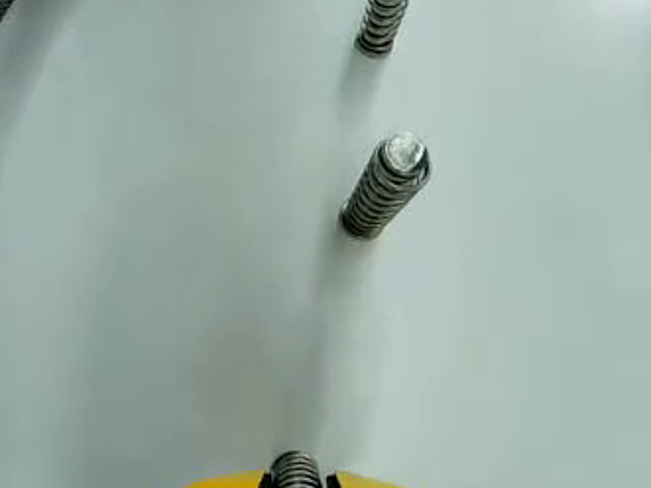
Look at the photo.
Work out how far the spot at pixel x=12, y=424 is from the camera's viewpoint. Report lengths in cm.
12.2 centimeters.
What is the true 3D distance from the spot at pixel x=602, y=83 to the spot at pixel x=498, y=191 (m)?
Around 0.120 meters.
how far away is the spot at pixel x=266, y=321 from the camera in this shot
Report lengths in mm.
Depth: 144 millimeters.
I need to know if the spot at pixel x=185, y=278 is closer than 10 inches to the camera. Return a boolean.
true
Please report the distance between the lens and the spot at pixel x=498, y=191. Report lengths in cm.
It's about 16.6 centimeters away.
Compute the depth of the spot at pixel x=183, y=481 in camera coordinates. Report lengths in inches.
5.0 inches.
